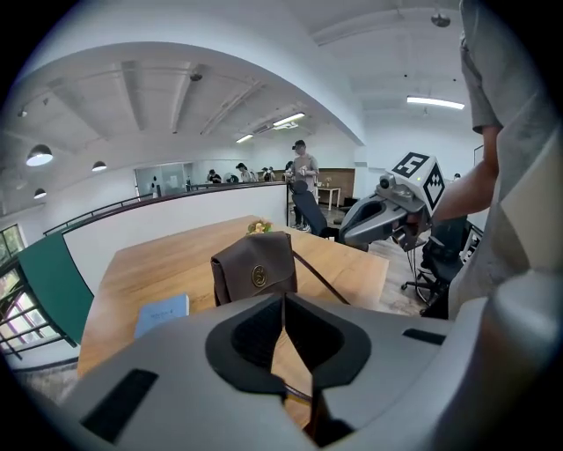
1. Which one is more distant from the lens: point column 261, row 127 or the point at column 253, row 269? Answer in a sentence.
Of the pair point column 261, row 127 and the point at column 253, row 269, the one farther out is point column 261, row 127.
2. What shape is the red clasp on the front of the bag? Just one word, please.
Round, though it's brass-coloured rather than red.
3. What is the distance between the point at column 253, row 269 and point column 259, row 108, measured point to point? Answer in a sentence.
Measured point to point, the point at column 253, row 269 and point column 259, row 108 are 522 centimeters apart.
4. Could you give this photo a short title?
Gripper Reaching Toward a Bag
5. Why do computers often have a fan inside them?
A fan moves air over the hot parts to keep them from overheating.
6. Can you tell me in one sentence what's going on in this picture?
A gripper's black jaws point toward a brown bag on a wooden table in a white, open indoor space, with a person holding another gripper-like device on the right and more people in the background.
